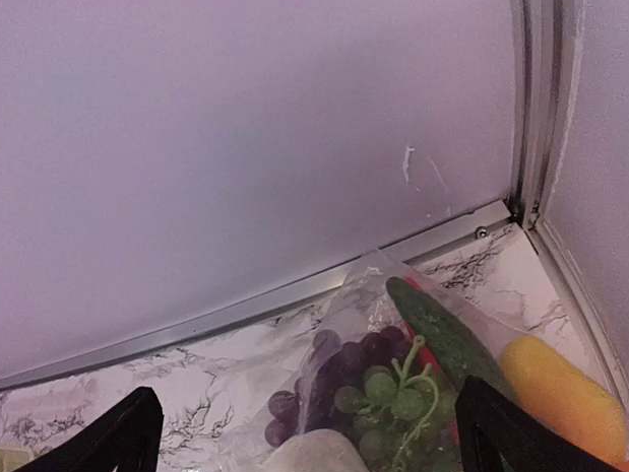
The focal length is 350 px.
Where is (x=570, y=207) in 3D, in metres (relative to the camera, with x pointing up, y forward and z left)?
(0.023, 0.240, -0.215)

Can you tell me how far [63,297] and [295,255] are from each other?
254 mm

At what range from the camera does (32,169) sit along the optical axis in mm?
184

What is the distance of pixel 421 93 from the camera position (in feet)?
0.670

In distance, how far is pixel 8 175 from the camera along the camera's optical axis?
18.1cm

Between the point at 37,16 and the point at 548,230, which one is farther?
the point at 548,230

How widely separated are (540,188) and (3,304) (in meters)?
0.579

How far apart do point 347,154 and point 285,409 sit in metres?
0.174

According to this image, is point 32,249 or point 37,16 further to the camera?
point 32,249

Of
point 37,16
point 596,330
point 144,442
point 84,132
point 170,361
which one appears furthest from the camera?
point 170,361

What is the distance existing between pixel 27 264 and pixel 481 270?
0.409 metres

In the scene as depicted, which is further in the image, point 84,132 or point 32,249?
point 32,249

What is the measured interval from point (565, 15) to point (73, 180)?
0.332 m

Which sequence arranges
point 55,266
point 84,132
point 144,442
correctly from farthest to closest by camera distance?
point 55,266 > point 84,132 > point 144,442

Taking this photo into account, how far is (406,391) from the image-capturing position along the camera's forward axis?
0.173 meters

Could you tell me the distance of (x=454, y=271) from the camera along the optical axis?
0.277 metres

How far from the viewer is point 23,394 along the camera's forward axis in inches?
15.67

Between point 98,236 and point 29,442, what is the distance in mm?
411

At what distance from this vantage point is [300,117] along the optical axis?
20.5cm

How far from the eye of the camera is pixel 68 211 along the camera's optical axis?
0.221 meters

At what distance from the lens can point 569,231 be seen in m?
0.247

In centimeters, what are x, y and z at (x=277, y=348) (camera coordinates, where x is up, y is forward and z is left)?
(-10.0, 29.9, 3.2)

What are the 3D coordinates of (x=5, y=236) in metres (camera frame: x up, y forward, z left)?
(-0.001, 0.221, 0.268)
